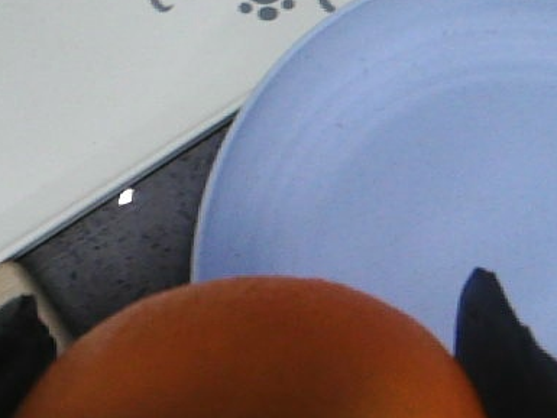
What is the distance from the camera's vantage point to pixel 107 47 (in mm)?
261

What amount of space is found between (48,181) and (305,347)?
0.176m

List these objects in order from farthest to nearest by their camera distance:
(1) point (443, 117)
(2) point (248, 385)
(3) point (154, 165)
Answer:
(1) point (443, 117)
(3) point (154, 165)
(2) point (248, 385)

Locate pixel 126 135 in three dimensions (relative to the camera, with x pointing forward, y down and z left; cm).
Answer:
(24.9, -2.6, 5.3)

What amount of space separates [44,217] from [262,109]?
0.262 feet

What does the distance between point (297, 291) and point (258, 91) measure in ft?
0.437

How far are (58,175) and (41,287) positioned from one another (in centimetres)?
3.9

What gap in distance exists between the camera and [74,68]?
0.845 feet

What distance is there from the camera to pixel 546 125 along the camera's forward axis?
0.843 feet

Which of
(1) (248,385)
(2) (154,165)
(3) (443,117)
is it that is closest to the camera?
(1) (248,385)

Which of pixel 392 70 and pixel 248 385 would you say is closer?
pixel 248 385

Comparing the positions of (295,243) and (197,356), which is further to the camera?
(295,243)

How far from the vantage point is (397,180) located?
24.8 centimetres

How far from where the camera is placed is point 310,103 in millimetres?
240

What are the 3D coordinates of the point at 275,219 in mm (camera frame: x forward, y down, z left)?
(235, 3, 1)

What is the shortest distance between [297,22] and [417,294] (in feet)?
0.361

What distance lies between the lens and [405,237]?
241 millimetres

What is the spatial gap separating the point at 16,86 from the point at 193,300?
18.6 cm

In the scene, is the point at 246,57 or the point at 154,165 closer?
the point at 154,165

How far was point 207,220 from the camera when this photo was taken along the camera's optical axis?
209 millimetres

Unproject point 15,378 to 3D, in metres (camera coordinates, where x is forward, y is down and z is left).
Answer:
(0.100, 0.024, 0.037)

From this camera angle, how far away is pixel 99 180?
238mm

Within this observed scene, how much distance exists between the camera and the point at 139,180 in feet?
0.810
